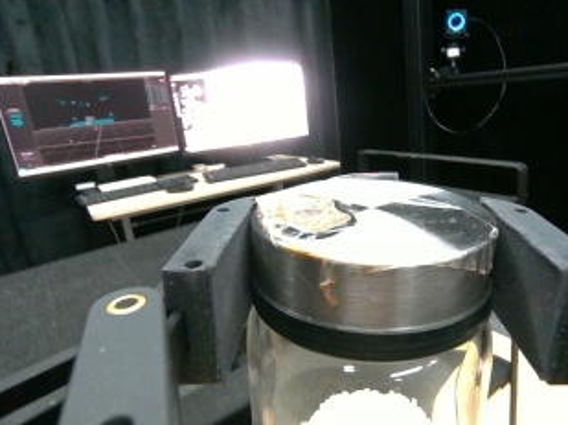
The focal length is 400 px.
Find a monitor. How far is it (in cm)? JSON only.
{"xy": [85, 120], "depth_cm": 188.6}
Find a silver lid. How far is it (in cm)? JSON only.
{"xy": [372, 275], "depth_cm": 7.3}
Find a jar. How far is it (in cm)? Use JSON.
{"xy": [368, 346], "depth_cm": 7.6}
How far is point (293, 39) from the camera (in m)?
2.454
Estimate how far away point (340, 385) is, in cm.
7.9
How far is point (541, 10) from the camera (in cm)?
122.5
